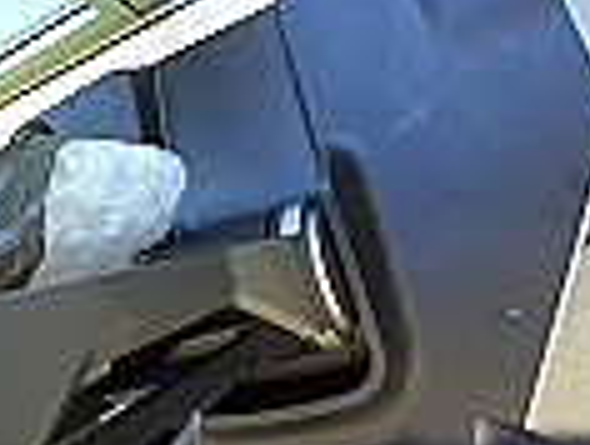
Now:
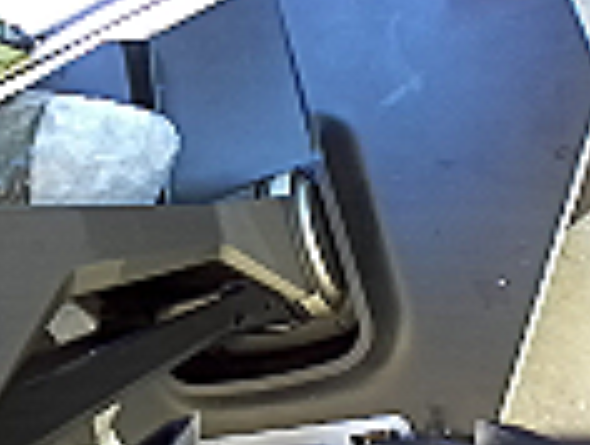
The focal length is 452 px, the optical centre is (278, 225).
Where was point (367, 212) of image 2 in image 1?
[377, 242]
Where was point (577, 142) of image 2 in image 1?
[587, 175]
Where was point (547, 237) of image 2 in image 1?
[562, 263]
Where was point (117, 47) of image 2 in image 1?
[122, 77]
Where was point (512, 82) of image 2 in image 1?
[519, 112]
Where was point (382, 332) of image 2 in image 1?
[395, 362]
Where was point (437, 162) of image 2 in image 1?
[446, 192]
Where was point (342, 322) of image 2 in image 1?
[355, 353]
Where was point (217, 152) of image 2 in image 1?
[226, 180]
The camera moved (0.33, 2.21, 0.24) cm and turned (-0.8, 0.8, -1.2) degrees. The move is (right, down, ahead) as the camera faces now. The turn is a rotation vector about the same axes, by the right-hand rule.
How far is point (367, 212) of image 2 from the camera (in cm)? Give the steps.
In image 1: (377, 242)
Lens distortion: small
Corrected for the turn = (377, 242) rotated by (0.8, -0.8, 1.2) degrees = (370, 238)
Parallax in y = 238 - 212 = 26 px
Pixels from centre = 238 - 225 = 13 px
Depth = (focal length * move down - pixels from centre * move ahead) / parallax = (452 * 2.21 - 13 * 0.24) / 26 = (998.92 - 3.12) / 26 = 995.8 / 26 = 38.3 cm
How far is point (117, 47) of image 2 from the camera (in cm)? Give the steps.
In image 1: (122, 77)
Lens distortion: small
Corrected for the turn = (122, 77) rotated by (0.8, -0.8, 1.2) degrees = (117, 66)
Parallax in y = 66 - 47 = 19 px
Pixels from centre = 66 - 225 = -159 px
Depth = (focal length * move down - pixels from centre * move ahead) / parallax = (452 * 2.21 - (-159) * 0.24) / 19 = (998.92 - (-38.16)) / 19 = 1037.08 / 19 = 54.6 cm
